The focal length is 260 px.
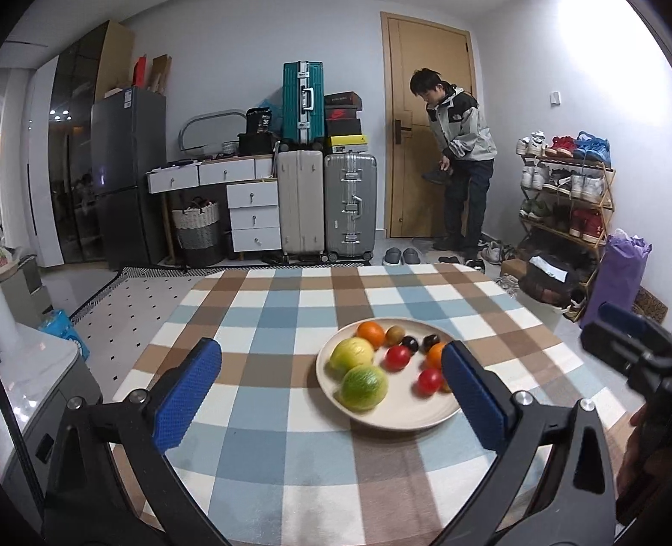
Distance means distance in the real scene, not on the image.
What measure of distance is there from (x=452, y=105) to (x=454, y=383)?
2483mm

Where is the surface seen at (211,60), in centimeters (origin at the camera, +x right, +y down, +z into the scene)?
(-137.9, -235.8, 197.0)

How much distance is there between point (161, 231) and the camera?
232.6cm

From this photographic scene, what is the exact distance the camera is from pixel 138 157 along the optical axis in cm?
179.5

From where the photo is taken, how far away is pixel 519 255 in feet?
6.214

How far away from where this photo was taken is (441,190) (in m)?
2.889

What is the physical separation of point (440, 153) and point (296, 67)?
6.189 feet

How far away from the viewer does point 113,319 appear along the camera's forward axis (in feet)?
4.458

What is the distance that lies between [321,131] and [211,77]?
1.571 m

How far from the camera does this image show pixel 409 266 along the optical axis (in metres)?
0.807

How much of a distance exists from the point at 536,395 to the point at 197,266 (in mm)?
2499

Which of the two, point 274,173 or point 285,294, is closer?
point 285,294

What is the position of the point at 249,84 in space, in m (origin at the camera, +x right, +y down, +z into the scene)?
(-0.903, -1.986, 2.149)

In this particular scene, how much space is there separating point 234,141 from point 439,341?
98.12 inches

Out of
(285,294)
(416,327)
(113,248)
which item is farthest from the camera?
(113,248)

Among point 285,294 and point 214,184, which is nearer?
point 285,294

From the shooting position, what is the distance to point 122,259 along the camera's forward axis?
215.2 cm

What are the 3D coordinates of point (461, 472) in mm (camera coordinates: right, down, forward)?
(150, 239, 221)

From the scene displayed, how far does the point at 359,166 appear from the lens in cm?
197.7

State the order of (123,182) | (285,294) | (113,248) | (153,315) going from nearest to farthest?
(285,294) < (153,315) < (123,182) < (113,248)

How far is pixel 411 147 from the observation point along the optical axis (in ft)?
8.776

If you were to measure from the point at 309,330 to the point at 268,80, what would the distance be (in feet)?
9.090

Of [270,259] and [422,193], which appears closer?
[270,259]
